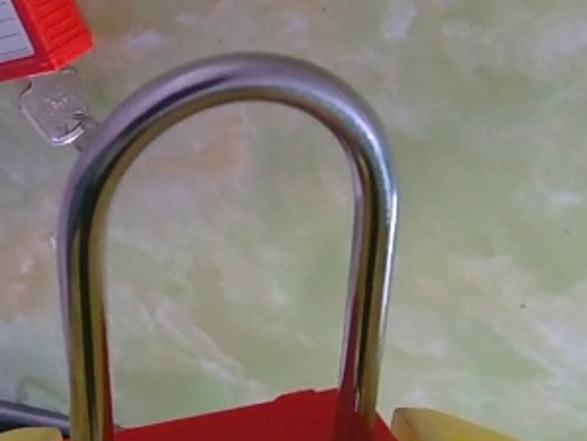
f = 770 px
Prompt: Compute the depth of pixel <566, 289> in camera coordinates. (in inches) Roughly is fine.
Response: From the viewpoint of this photo, pixel <566, 289> is 9 inches away.

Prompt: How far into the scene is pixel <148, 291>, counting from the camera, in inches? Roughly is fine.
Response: The camera's distance to pixel <148, 291> comes out to 12 inches.

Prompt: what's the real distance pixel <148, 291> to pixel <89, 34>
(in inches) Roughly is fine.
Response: The distance separating pixel <148, 291> and pixel <89, 34> is roughly 4 inches.

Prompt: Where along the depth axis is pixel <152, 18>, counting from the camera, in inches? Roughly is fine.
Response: Pixel <152, 18> sits 9 inches from the camera.

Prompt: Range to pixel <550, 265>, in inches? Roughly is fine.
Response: The estimated depth of pixel <550, 265> from the camera is 8 inches.

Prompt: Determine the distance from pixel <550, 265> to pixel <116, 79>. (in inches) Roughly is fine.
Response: A string stretched from pixel <550, 265> to pixel <116, 79> would measure 6 inches.

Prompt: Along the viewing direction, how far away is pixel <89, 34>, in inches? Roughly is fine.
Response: The z-distance from the camera to pixel <89, 34> is 9 inches.

